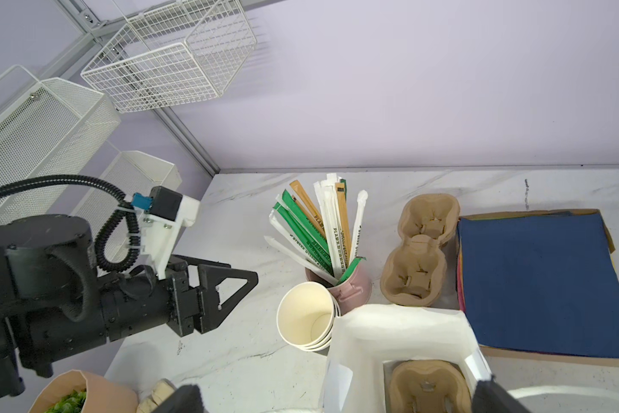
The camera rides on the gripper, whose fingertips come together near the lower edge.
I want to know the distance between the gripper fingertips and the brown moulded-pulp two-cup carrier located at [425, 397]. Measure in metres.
~0.403 m.
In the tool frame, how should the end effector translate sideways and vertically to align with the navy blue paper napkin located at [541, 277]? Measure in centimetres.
Right by 30.3 cm; down by 15.4 cm.
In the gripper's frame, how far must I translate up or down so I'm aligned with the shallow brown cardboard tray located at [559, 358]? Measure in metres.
Down by 0.225 m.
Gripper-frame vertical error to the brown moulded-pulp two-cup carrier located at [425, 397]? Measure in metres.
Down by 0.308 m.
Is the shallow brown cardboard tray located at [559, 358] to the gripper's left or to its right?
Right.
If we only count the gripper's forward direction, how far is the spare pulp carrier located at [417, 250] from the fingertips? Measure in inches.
~14.8 in.
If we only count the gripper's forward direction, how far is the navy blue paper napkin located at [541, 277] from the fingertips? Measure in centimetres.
~29.3 cm.
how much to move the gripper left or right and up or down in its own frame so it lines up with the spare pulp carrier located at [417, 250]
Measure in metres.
Right by 0.142 m; down by 0.159 m.
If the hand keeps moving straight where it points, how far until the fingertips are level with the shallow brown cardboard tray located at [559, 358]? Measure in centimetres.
~21.7 cm.
